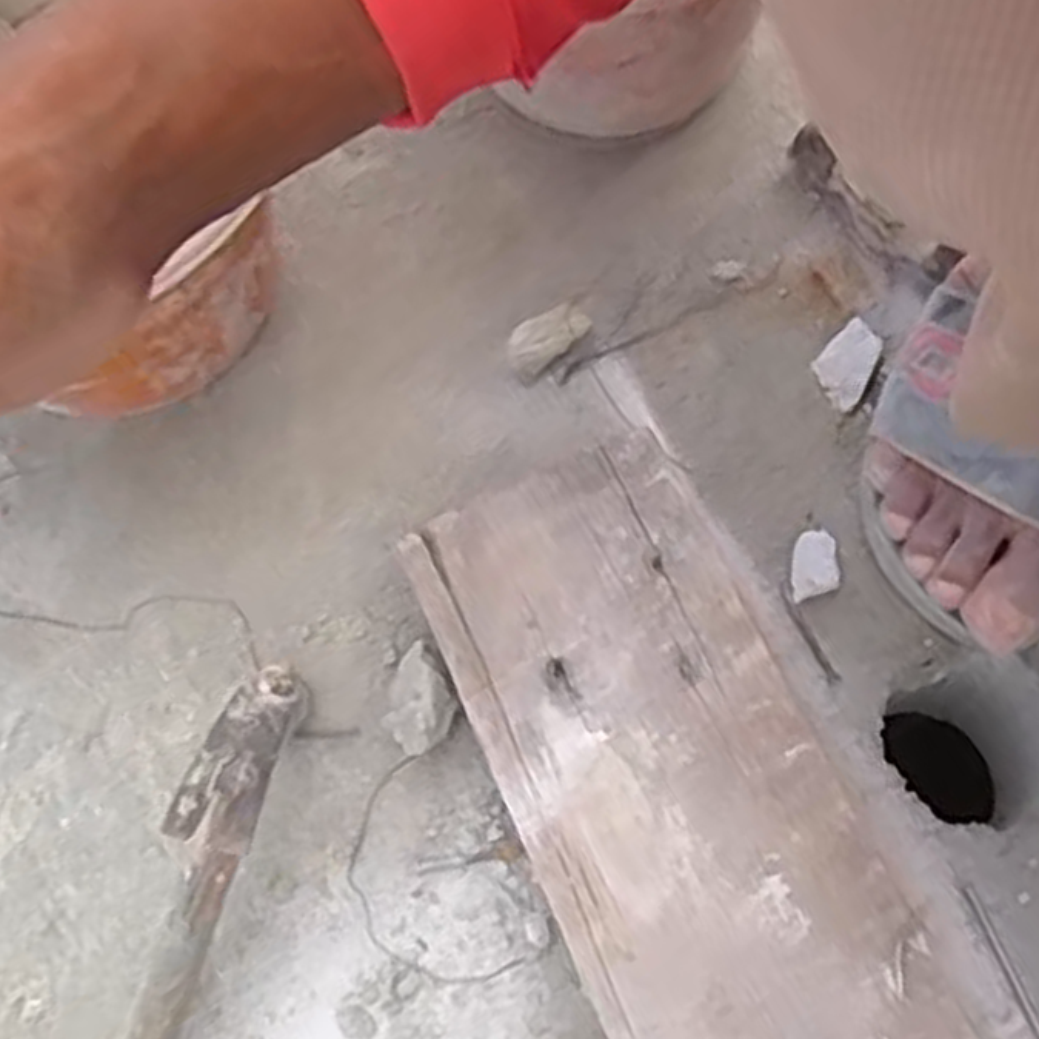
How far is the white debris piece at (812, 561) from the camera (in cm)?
53.0
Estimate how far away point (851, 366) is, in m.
0.563
